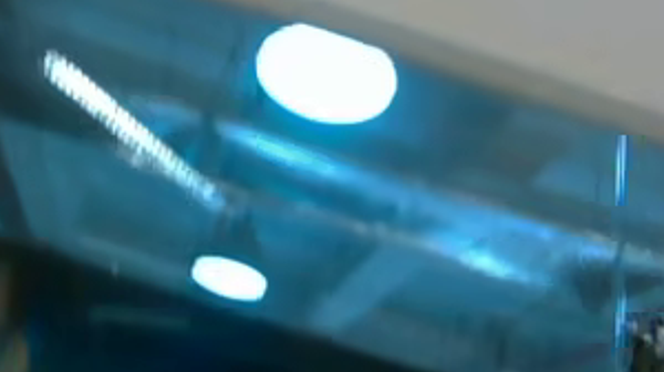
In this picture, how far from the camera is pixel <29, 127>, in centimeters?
~266.2 cm.
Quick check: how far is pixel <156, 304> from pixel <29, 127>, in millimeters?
~840 mm.
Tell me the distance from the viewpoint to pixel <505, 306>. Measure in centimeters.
~289.9 cm.
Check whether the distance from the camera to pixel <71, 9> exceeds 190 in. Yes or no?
No.
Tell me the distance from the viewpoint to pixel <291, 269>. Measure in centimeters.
~276.9 cm.
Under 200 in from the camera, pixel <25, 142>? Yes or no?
Yes.
